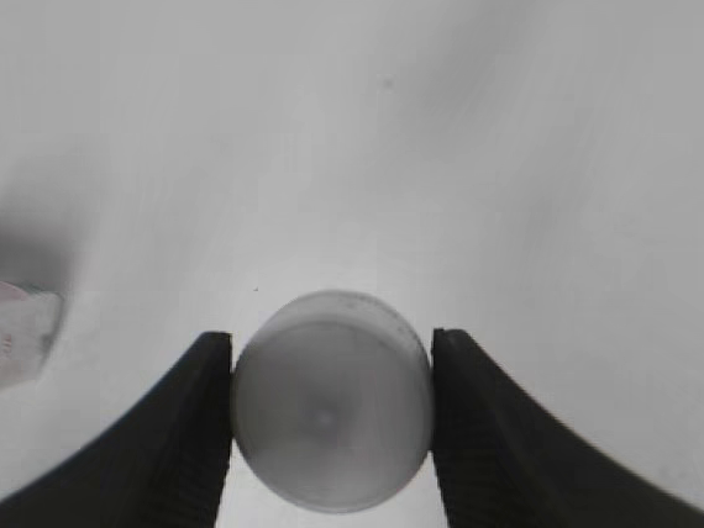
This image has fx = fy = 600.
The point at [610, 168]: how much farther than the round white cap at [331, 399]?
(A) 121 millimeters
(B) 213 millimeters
(B)
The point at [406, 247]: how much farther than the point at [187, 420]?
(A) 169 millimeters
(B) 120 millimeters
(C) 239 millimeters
(C)
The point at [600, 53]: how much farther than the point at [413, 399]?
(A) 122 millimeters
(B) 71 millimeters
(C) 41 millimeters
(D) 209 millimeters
(D)
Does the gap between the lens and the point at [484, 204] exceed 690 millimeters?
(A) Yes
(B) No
(B)
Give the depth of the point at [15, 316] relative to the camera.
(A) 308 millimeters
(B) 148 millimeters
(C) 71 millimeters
(A)
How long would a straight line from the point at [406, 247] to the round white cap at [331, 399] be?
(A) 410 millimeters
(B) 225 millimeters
(B)
